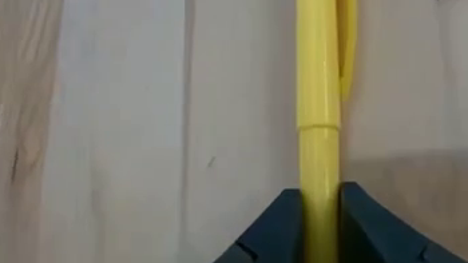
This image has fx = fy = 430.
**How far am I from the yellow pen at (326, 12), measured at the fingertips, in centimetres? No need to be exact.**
5

